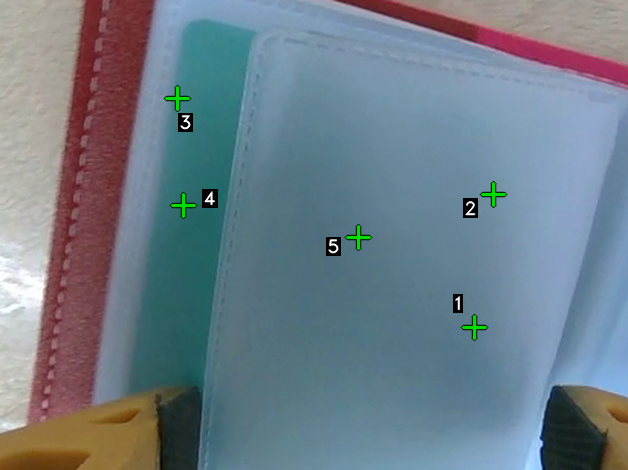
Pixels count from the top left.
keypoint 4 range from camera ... 4 inches.
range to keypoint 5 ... 4 inches.
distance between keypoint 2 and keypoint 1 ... 1 inch.
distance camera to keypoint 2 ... 4 inches.
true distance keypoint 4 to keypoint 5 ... 1 inch.
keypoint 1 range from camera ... 4 inches.
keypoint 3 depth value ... 4 inches.
